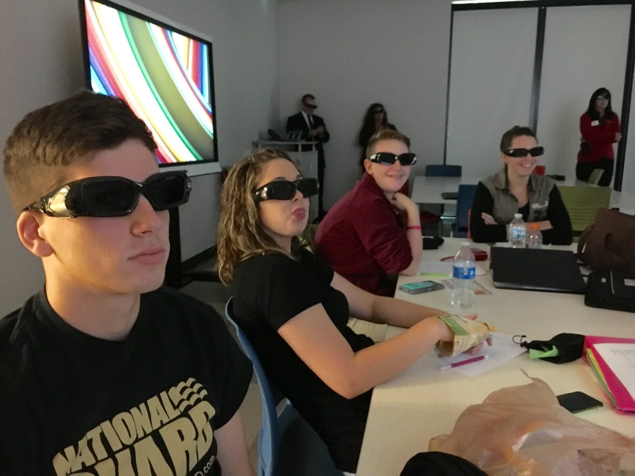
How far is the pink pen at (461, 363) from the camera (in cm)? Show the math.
Opposite edges: (441, 369), (488, 356)
Actual span parallel to the image plane: about 12.5 cm
Span in the image = sqrt((488 - 441)^2 + (369 - 356)^2) = 49 px
Focal length: about 470 px
Distance from the camera = focal length * actual span / span in the image = 470 * 12.5 / 49 = 119.9 cm
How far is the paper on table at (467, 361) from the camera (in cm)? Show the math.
Opposite edges: (440, 369), (520, 345)
Actual span parallel to the image plane: about 22.0 cm
Span in the image = sqrt((520 - 440)^2 + (369 - 345)^2) = 84 px
Distance from the camera = focal length * actual span / span in the image = 470 * 22.0 / 84 = 123.1 cm
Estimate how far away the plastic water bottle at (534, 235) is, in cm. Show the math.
Opposite edges: (533, 222), (533, 248)
Actual span parallel to the image plane: about 13.6 cm
Span in the image = 248 - 222 = 26 px
Distance from the camera = focal length * actual span / span in the image = 470 * 13.6 / 26 = 245.8 cm
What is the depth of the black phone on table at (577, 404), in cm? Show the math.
Opposite edges: (556, 396), (603, 404)
Actual span parallel to the image plane: about 10.1 cm
Span in the image = sqrt((603 - 556)^2 + (404 - 396)^2) = 48 px
Distance from the camera = focal length * actual span / span in the image = 470 * 10.1 / 48 = 98.9 cm
